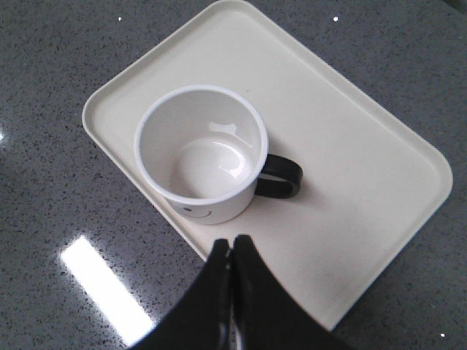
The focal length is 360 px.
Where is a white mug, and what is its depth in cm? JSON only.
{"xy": [201, 154], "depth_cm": 33.7}
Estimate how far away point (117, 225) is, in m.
0.326
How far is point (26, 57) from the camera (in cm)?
39.3
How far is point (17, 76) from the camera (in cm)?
38.5
